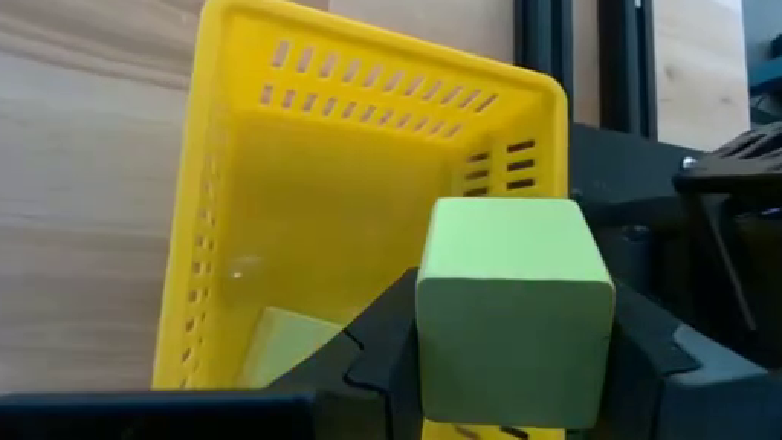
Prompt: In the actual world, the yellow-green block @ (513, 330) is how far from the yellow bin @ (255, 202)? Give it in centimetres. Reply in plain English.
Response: The Euclidean distance from the yellow-green block @ (513, 330) to the yellow bin @ (255, 202) measures 12.3 cm.

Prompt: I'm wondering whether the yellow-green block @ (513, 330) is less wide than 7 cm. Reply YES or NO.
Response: YES

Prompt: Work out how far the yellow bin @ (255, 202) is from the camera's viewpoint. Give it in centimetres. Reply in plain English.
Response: In camera coordinates, the yellow bin @ (255, 202) has a depth of 17.2 cm.

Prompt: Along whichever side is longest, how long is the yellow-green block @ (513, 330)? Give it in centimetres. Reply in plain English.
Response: In real life, the yellow-green block @ (513, 330) is about 4.4 cm long.

